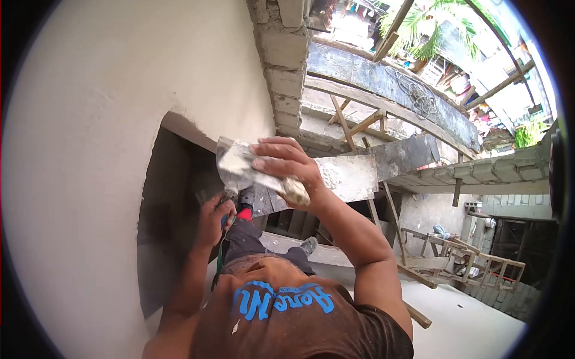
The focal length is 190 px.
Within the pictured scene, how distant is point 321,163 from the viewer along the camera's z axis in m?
1.405

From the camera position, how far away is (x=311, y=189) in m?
0.270

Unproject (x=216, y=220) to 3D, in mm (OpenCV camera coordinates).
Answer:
(-145, 97, 382)

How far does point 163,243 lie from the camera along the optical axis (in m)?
1.631

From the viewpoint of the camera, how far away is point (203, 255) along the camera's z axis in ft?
1.238

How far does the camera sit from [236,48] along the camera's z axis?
350mm

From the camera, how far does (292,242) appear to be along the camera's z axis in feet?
4.481

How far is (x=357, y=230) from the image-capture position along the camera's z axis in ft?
1.052

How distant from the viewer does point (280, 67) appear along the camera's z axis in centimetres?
63.6

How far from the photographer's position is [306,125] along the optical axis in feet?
8.722

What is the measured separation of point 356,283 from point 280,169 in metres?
0.282

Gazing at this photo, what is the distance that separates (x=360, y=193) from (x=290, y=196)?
1338mm

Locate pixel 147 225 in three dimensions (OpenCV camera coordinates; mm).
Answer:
(-1308, 477, 1393)

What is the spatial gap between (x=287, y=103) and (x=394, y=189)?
2261mm

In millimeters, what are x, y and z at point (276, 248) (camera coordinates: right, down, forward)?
(-51, 574, 1403)
